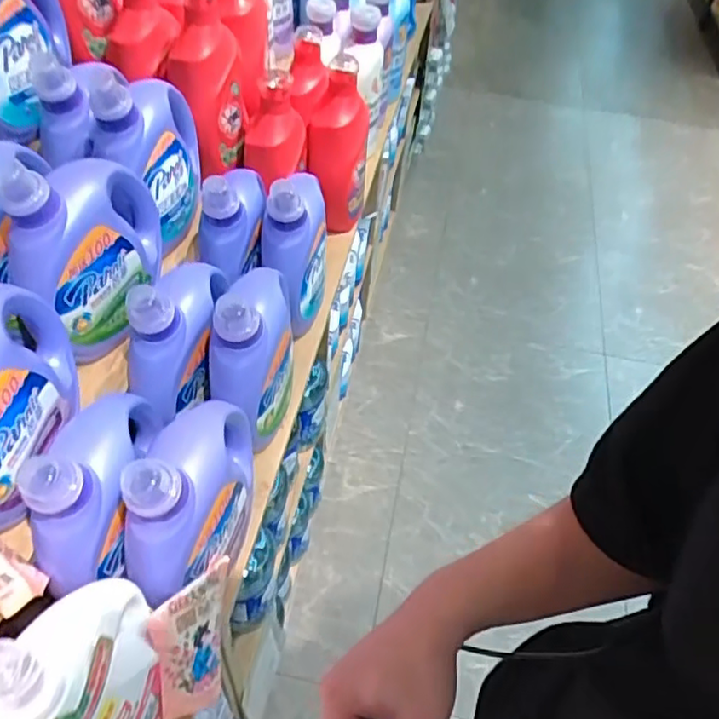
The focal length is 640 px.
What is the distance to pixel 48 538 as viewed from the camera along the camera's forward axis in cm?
67.0

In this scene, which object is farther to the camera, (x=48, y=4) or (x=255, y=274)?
(x=48, y=4)

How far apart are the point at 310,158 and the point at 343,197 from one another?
12.3 centimetres

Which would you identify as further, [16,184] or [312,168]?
[312,168]

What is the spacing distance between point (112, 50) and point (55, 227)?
0.586m

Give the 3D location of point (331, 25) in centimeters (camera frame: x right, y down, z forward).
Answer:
(-6.4, -77.3, 147.8)

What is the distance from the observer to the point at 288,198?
0.973m

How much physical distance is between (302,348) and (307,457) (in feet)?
1.029

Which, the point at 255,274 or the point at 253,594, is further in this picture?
the point at 253,594

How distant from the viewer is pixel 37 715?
0.483m

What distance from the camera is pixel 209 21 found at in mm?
1102

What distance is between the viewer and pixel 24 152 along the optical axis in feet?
2.967

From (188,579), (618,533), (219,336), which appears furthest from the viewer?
(219,336)

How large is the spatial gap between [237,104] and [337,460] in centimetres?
110.8

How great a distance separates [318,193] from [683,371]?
813 mm

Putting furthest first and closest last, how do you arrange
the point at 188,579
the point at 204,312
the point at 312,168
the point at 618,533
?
1. the point at 312,168
2. the point at 204,312
3. the point at 188,579
4. the point at 618,533

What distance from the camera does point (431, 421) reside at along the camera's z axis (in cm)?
213.6

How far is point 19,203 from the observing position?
29.20 inches

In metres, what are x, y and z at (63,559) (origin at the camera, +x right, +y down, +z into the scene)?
(-0.316, 0.213, 0.680)

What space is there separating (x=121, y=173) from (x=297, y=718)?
4.147 feet

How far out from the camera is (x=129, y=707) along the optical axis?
2.014ft

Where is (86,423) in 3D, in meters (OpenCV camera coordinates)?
(-0.328, 0.077, 0.766)

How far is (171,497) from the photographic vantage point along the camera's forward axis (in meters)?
0.649
